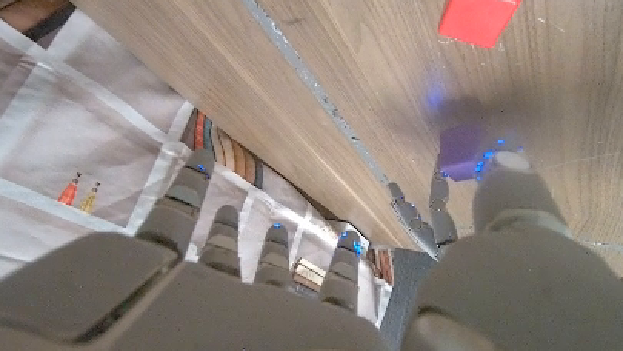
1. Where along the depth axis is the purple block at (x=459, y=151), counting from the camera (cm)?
Roughly 34.2 centimeters from the viewpoint.
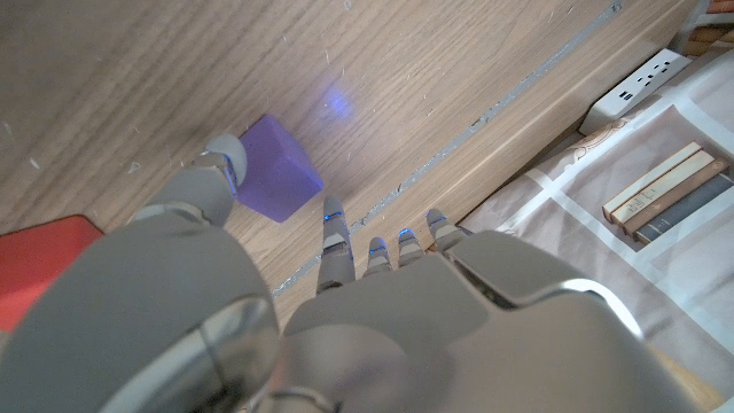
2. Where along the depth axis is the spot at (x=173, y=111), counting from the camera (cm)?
Roughly 13.6 centimeters from the viewpoint.
